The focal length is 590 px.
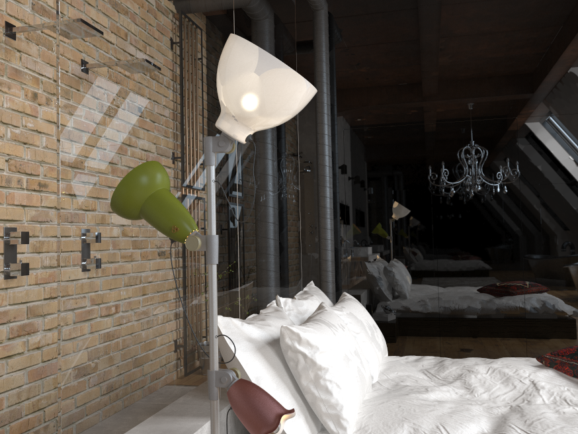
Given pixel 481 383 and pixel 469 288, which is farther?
pixel 469 288

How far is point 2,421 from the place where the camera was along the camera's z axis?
2.72m

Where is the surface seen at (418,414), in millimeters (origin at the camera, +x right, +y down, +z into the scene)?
(457, 694, 2074)

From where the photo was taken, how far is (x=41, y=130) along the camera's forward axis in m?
3.05

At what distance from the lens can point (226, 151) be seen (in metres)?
1.51

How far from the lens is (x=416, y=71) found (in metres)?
4.94

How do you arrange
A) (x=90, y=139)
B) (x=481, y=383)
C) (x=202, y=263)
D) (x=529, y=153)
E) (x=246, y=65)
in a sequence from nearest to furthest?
1. (x=246, y=65)
2. (x=90, y=139)
3. (x=202, y=263)
4. (x=481, y=383)
5. (x=529, y=153)

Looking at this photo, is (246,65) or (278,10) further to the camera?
(278,10)

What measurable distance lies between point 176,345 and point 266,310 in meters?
0.54

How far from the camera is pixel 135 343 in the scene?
182 centimetres

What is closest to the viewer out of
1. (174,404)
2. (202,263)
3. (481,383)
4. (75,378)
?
(75,378)

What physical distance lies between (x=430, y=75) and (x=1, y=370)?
384 centimetres

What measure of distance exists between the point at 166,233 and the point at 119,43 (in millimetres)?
660

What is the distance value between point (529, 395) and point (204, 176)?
165 centimetres

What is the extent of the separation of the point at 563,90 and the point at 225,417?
396cm

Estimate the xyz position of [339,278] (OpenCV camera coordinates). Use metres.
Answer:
(0.43, 0.52, 5.03)

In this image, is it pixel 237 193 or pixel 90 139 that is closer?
pixel 90 139

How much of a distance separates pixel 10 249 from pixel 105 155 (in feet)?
4.63

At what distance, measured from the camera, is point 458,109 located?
4845 millimetres

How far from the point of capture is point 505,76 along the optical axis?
4.77 m

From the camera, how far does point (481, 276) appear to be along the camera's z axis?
4.76m

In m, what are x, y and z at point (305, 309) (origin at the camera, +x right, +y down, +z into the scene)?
(0.08, 0.45, 2.85)

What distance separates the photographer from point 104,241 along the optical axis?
167cm
